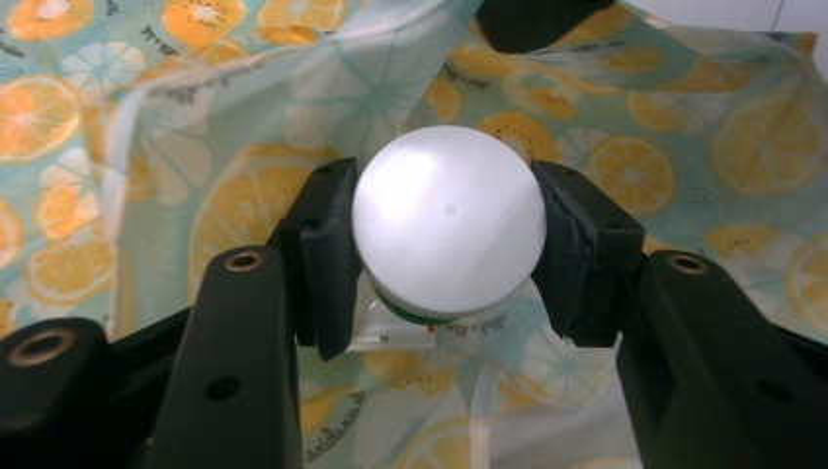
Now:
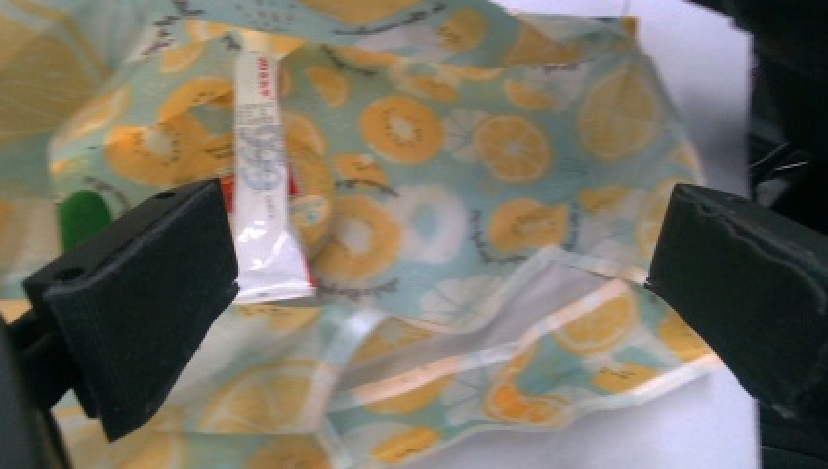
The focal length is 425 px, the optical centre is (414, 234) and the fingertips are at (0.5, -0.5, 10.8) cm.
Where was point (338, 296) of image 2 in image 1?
[448, 329]
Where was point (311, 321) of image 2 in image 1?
[449, 385]
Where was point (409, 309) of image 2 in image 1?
[514, 351]
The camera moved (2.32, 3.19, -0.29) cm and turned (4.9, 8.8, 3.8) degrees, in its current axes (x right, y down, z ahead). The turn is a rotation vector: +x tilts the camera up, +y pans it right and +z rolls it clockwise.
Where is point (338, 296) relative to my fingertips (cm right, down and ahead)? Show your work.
Match in image 1: (448, 329)
Lens distortion: small
Corrected for the turn = (448, 329) rotated by (-4.9, -8.8, -3.8) degrees = (390, 367)
Parallax in y = 367 - 296 = 71 px
Pixels from centre = 367 - 234 = 133 px
Depth = (focal length * move down - pixels from centre * move ahead) / parallax = (425 * 3.19 - 133 * (-0.29)) / 71 = (1355.75 - (-38.57)) / 71 = 1394.32 / 71 = 19.6 cm
Right of the camera = (x - centre x) * depth / focal length = (338 - 414) * 19.6 / 425 = -3.5 cm
Down from the camera = (y - centre y) * depth / focal length = (296 - 234) * 19.6 / 425 = 2.9 cm
Offset = (right, down, depth) - fingertips = (-3.5, 2.9, 19.6) - (0.5, -0.5, 10.8) = (-4.0, 3.4, 8.8) cm
Would closing now pinch that exact spot? no
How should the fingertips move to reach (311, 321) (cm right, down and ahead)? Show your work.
Match in image 1: (449, 385)
Lens distortion: small
Corrected for the turn = (449, 385) rotated by (-4.9, -8.8, -3.8) degrees = (395, 426)
Parallax in y = 426 - 321 = 105 px
Pixels from centre = 426 - 234 = 192 px
Depth = (focal length * move down - pixels from centre * move ahead) / parallax = (425 * 3.19 - 192 * (-0.29)) / 105 = (1355.75 - (-55.68)) / 105 = 1411.43 / 105 = 13.4 cm
Right of the camera = (x - centre x) * depth / focal length = (311 - 414) * 13.4 / 425 = -3.2 cm
Down from the camera = (y - centre y) * depth / focal length = (321 - 234) * 13.4 / 425 = 2.7 cm
Offset = (right, down, depth) - fingertips = (-3.2, 2.7, 13.4) - (0.5, -0.5, 10.8) = (-3.7, 3.2, 2.6) cm
Would closing now pinch that exact spot? no
